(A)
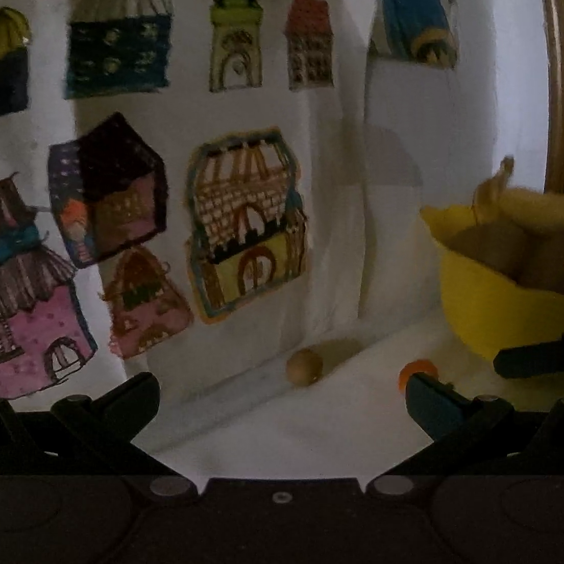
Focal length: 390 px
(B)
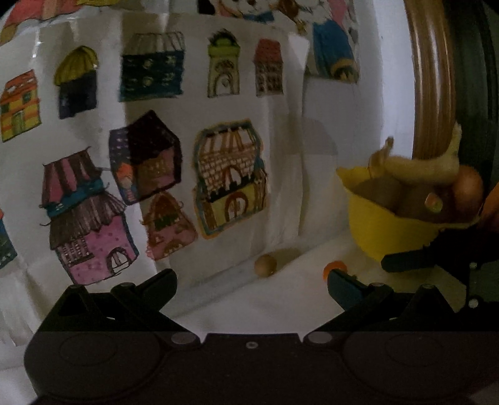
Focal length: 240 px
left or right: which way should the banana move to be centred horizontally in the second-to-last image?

left

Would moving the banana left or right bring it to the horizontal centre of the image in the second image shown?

left

